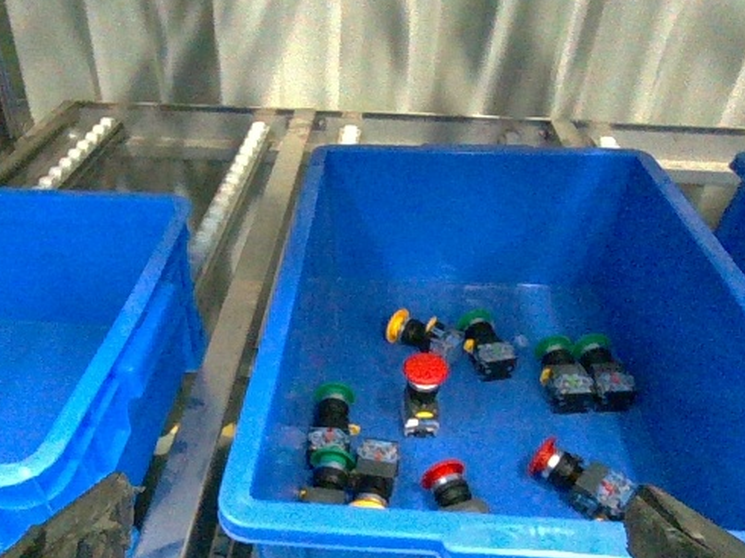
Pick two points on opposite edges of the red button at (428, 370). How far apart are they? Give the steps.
Actual size: about 4.2 cm
Edges: (403, 370), (447, 370)
Size in the image = 447 - 403 = 44 px
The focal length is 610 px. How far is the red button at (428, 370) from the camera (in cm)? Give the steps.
Distance = focal length * actual size / size in the image = 610 * 4.2 / 44 = 58.2 cm
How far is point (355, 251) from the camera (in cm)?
74.3
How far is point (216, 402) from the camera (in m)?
0.52
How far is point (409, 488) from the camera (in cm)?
52.0
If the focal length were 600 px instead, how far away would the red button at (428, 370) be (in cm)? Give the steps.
Distance = focal length * actual size / size in the image = 600 * 4.2 / 44 = 57.3 cm
